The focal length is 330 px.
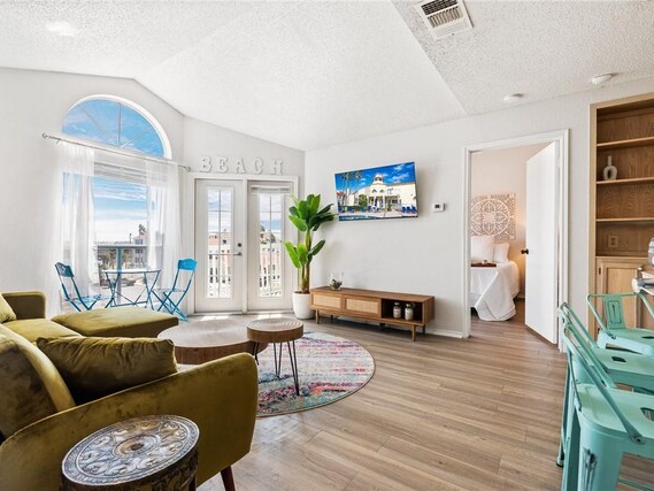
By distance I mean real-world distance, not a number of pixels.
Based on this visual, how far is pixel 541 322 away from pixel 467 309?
2.85ft

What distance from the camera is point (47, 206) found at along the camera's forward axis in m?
3.55

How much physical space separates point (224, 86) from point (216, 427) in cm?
377

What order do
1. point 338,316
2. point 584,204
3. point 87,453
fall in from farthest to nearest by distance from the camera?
point 338,316, point 584,204, point 87,453

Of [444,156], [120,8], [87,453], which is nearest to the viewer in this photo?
[87,453]

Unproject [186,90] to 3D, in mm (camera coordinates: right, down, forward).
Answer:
(-1788, -1978, 4200)

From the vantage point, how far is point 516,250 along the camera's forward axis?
610 centimetres

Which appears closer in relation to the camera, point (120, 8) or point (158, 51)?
point (120, 8)

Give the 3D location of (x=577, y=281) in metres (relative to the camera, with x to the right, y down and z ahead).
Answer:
(2.44, 0.35, 3.22)

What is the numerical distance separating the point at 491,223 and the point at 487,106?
3366mm

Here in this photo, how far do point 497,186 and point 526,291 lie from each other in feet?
8.99

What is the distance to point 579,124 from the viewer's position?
3.20 meters

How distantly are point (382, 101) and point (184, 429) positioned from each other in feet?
11.8

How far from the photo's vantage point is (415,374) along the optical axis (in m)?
2.84

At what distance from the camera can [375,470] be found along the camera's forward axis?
1.65 meters

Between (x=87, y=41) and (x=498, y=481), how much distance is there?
4642 millimetres

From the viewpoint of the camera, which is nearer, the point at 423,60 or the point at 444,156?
the point at 423,60

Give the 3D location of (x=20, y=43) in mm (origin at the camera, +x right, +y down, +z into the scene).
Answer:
(-2769, -1825, 2969)

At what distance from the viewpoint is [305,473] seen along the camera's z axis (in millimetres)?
1643

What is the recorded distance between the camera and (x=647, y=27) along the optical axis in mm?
2223

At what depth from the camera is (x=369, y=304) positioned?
13.5 feet

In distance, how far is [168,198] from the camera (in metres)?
4.68

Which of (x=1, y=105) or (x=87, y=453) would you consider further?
(x=1, y=105)
